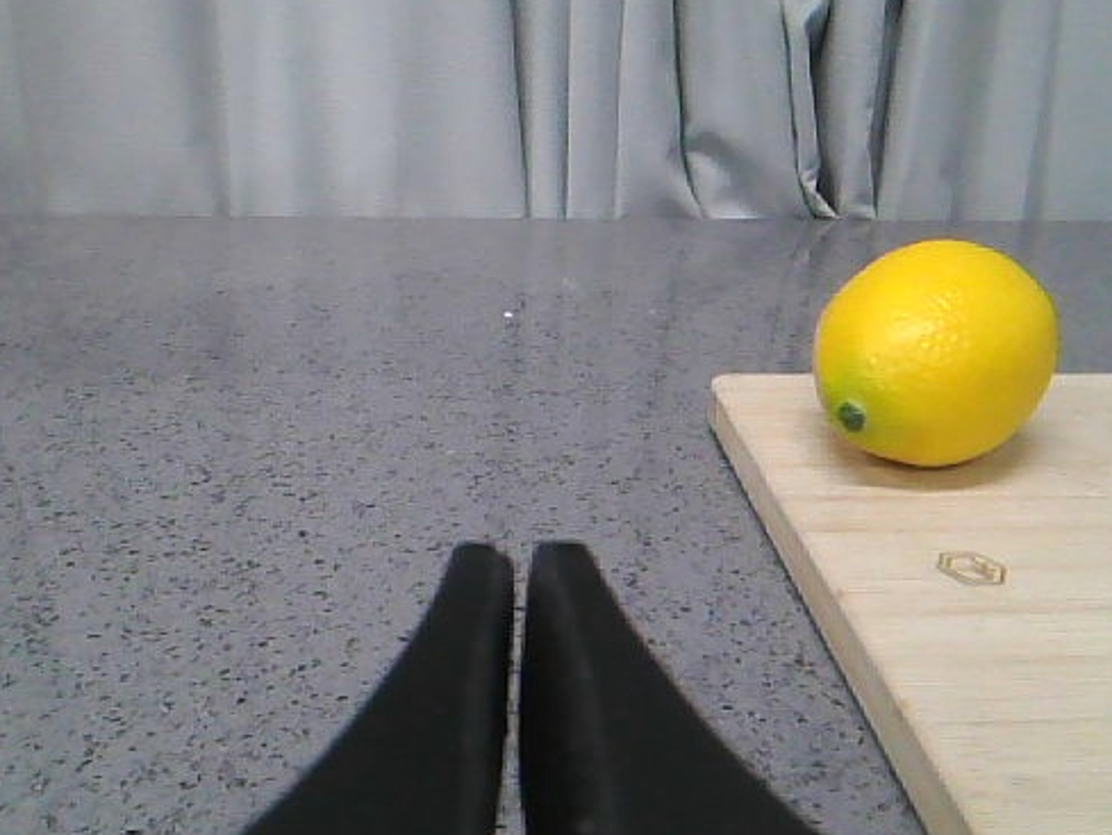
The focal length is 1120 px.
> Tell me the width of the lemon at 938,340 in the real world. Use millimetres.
71 mm
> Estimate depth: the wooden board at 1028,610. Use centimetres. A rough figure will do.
28 cm
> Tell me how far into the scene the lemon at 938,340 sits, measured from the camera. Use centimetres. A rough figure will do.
33 cm
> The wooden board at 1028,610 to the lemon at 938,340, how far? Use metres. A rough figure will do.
0.08 m
